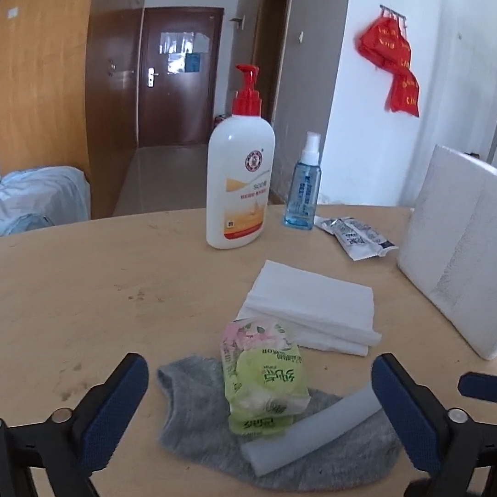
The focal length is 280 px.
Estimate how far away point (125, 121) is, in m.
2.25
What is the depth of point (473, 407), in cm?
17.5
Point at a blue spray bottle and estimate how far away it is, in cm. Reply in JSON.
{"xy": [306, 176], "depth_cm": 33.0}
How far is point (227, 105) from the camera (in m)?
3.19
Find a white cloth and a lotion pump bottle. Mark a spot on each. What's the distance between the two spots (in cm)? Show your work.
White cloth: pixel (329, 315), depth ≈ 23.8 cm
Lotion pump bottle: pixel (242, 143), depth ≈ 24.5 cm
Gap across the image ≈ 17.6 cm
Depth gap = 24.5 - 23.8 = 0.7 cm
Straight-line distance = √(gap across the image² + depth gap²) = √(17.6² + 0.7²) = 17.6 cm
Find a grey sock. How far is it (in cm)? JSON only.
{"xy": [197, 433], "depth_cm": 14.8}
